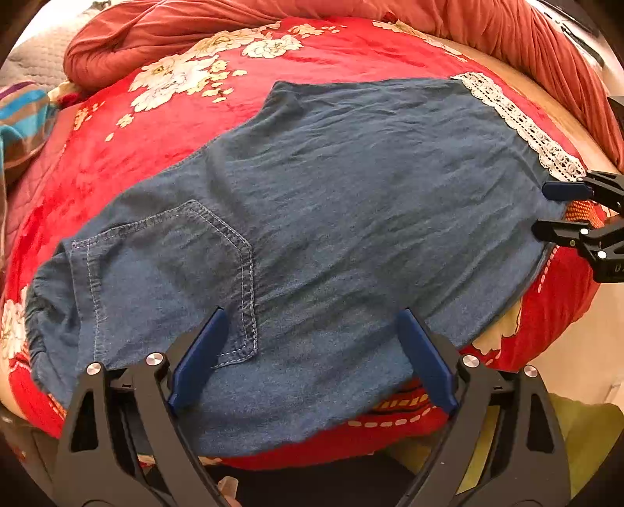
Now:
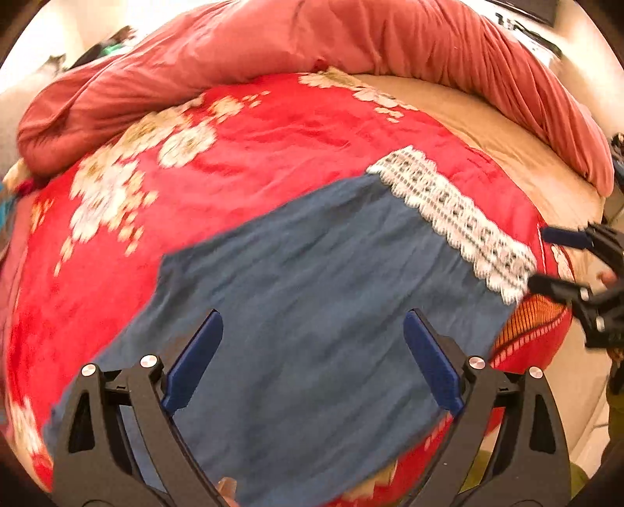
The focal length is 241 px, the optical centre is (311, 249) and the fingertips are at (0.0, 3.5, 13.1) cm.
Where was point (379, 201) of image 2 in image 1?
[464, 96]
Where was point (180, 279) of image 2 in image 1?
[292, 103]
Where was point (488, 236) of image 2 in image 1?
[547, 142]
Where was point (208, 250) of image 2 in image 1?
[319, 92]
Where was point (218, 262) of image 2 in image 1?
[334, 98]
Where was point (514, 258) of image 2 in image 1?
[568, 162]
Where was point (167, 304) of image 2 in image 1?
[278, 116]
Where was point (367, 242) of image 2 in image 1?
[460, 112]
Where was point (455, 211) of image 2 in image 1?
[520, 119]
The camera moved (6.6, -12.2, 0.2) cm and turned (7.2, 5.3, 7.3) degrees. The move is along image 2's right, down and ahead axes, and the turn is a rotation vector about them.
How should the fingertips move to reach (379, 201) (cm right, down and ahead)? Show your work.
In image 1: (464, 96)
Lens distortion: too large to triangulate
Estimated depth ≈ 22.6 cm
Right of the camera ≈ 6.7 cm
Down from the camera ≈ -4.7 cm
From the fingertips = (right, down, depth) - fingertips = (6.7, -4.7, 22.6) - (0.0, 3.5, 13.1) = (6.7, -8.2, 9.5) cm
Would closing now pinch that exact spot? no
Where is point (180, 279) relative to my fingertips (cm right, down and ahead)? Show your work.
In image 1: (292, 103)
Lens distortion: too large to triangulate
Estimated depth ≈ 18.3 cm
Right of the camera ≈ -11.2 cm
Down from the camera ≈ 2.6 cm
From the fingertips = (right, down, depth) - fingertips = (-11.2, 2.6, 18.3) - (0.0, 3.5, 13.1) = (-11.2, -0.9, 5.2) cm
Would closing now pinch that exact spot? no
